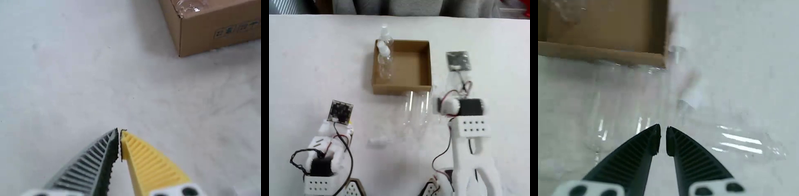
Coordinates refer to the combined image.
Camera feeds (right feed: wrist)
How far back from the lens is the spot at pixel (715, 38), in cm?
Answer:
Roughly 23 cm.
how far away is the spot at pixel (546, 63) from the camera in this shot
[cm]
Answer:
The spot at pixel (546, 63) sits about 23 cm away.
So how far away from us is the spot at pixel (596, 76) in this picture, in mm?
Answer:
Around 228 mm.
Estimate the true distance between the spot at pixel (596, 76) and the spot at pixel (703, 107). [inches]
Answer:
About 5 in, straight-line.
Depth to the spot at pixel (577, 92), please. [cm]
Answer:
It's roughly 23 cm from the lens.
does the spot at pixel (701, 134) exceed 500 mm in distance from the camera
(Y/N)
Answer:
N.
